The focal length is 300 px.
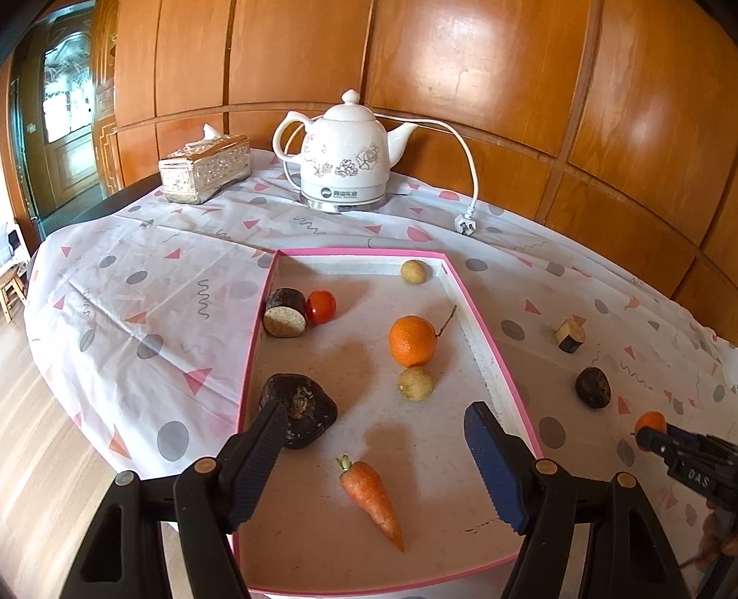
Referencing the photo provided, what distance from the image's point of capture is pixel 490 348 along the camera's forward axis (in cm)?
22.6

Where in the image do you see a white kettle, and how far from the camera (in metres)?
[346, 155], 0.402 metres

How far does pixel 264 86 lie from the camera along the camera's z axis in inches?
20.67

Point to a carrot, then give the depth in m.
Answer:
(373, 497), 0.139 m

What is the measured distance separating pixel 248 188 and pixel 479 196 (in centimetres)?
43.4

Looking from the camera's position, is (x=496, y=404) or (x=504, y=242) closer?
(x=496, y=404)

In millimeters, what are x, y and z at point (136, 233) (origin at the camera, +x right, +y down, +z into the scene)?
(-387, -120, 384)

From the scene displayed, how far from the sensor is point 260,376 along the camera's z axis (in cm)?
20.9

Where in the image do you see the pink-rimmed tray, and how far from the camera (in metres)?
(252,356), 0.198 metres

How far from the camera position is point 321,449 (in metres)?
0.17

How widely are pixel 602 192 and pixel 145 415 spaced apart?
696 millimetres

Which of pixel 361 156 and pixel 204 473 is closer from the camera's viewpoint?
pixel 204 473

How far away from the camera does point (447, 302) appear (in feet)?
0.99

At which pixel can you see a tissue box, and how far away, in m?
(205, 169), 0.448 m

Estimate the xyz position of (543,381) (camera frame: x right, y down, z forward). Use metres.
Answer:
(0.163, 0.074, 0.239)

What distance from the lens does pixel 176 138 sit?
2.256ft

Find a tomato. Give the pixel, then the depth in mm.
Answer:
[321, 307], 249 mm

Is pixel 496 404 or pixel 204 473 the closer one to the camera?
pixel 204 473

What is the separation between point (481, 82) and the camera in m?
0.39

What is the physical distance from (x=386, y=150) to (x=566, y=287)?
0.34 meters

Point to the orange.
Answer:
(650, 420)

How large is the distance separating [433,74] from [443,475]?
0.57 meters

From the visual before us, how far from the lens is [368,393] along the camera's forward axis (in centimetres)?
21.2
